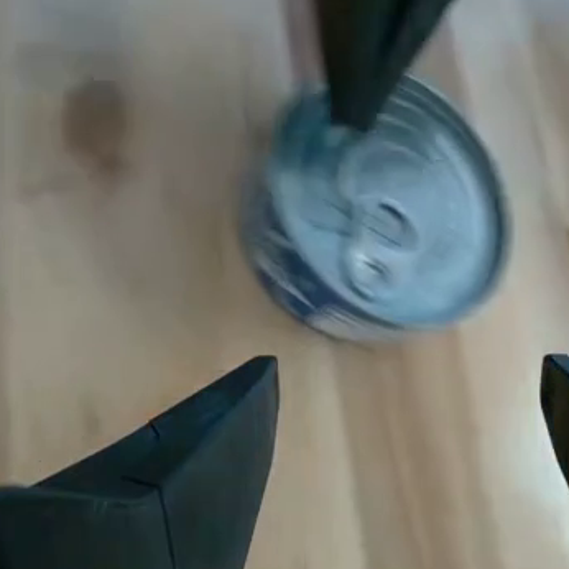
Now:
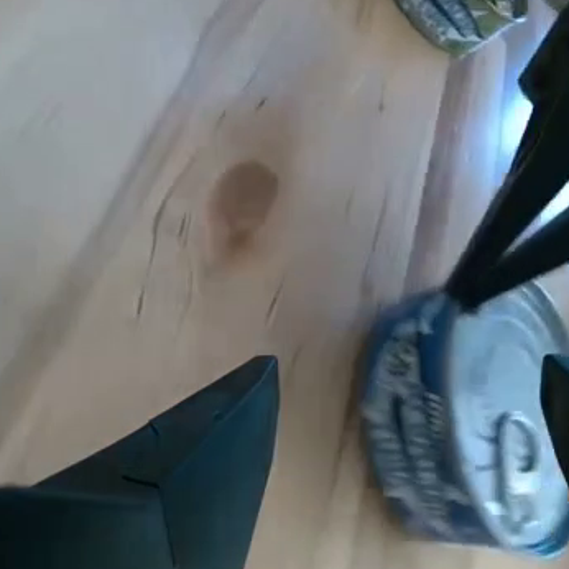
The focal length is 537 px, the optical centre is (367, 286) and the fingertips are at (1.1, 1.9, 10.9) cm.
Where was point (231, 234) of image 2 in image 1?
[98, 160]
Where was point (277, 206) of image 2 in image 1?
[130, 115]
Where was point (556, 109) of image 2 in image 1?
out of view
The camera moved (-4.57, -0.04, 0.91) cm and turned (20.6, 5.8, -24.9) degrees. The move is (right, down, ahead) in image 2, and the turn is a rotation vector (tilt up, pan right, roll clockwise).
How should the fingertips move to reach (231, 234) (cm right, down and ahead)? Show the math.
Same point in image 1: (98, 160)
Lens distortion: small
With the camera's turn undone = (98, 160) rotated by (-20.6, -5.8, 24.9) degrees = (83, 236)
Disparity in x = 83 − 231 = -148 px
Pixels from centre = 83 − 367 = -284 px
Depth = (focal length × move right − pixels from centre × move ahead) ÷ disparity = (537 × (-4.57) − (-284) × 0.91) ÷ (-148) = (-2454.09 − (-258.44)) ÷ (-148) = -2195.65 ÷ (-148) = 14.8 cm
Right of the camera = (x − centre x) × depth ÷ focal length = (231 − 367) × 14.8 ÷ 537 = -3.7 cm
Down from the camera = (y − centre y) × depth ÷ focal length = (234 − 286) × 14.8 ÷ 537 = -1.4 cm
Offset = (right, down, depth) − fingertips = (-3.7, -1.4, 14.8) − (1.1, 1.9, 10.9) = (-4.8, -3.3, 3.9) cm
Between the fingers? no
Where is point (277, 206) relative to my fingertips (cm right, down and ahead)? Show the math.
Same point in image 1: (130, 115)
Lens distortion: small
With the camera's turn undone = (130, 115) rotated by (-20.6, -5.8, 24.9) degrees = (137, 214)
Disparity in x = 137 − 277 = -140 px
Pixels from centre = 137 − 367 = -230 px
Depth = (focal length × move right − pixels from centre × move ahead) ÷ disparity = (537 × (-4.57) − (-230) × 0.91) ÷ (-140) = (-2454.09 − (-209.3)) ÷ (-140) = -2244.79 ÷ (-140) = 16.0 cm
Right of the camera = (x − centre x) × depth ÷ focal length = (277 − 367) × 16.0 ÷ 537 = -2.7 cm
Down from the camera = (y − centre y) × depth ÷ focal length = (206 − 286) × 16.0 ÷ 537 = -2.4 cm
Offset = (right, down, depth) − fingertips = (-2.7, -2.4, 16.0) − (1.1, 1.9, 10.9) = (-3.8, -4.3, 5.1) cm
Between the fingers? no
